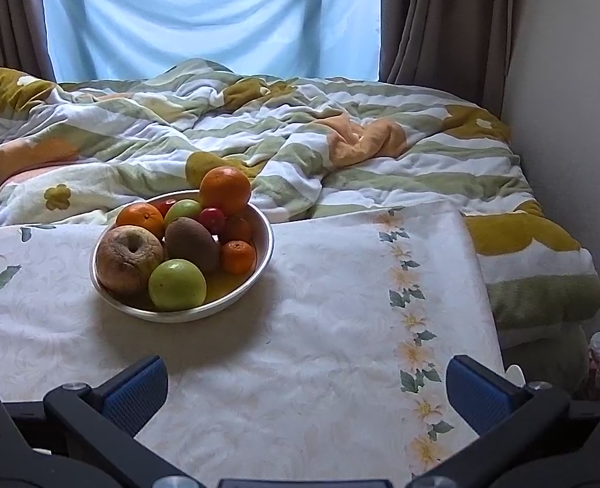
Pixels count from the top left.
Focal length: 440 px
Q: Depth reading at pixel (16, 176)? In centimetres, please.
A: 90.9
Q: From the camera, how far is pixel (92, 306)? In centimetres, please.
A: 42.6
Q: Distance between pixel (581, 130) and pixel (16, 176) please
In centimetres, please.
A: 136.6
Q: What distance separates pixel (517, 2) from the camera? In centimetres, please.
A: 111.5
Q: Need the closer of pixel (158, 316) and pixel (522, 127) to the camera.
A: pixel (158, 316)
